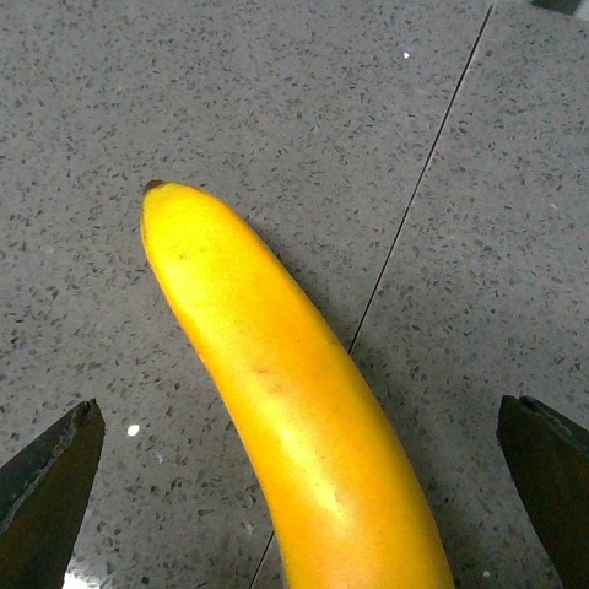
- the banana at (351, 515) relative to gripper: 1.5 centimetres to the right; 2.3 centimetres down; 0.8 centimetres back
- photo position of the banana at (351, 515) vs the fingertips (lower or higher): lower
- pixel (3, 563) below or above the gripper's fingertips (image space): below
